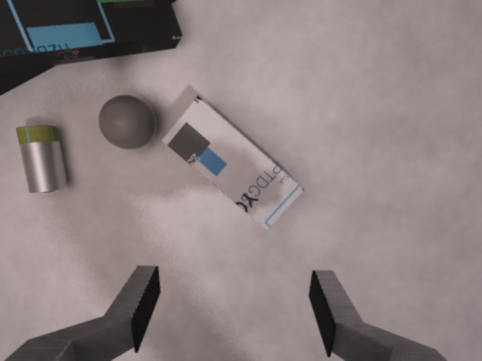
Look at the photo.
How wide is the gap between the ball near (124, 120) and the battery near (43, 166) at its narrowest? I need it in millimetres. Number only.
43
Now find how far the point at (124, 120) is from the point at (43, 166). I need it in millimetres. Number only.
80
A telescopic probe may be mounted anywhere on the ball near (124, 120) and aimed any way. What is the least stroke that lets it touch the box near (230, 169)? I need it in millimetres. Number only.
14
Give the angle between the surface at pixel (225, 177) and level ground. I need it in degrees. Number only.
0
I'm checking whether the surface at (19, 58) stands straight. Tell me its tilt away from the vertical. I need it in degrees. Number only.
1
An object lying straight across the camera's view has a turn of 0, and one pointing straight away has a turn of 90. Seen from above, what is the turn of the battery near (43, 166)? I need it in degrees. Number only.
85
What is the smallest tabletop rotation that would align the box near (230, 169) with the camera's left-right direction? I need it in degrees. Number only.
41
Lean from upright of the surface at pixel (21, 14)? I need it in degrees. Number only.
58
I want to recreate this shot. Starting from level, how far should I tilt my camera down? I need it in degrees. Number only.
82
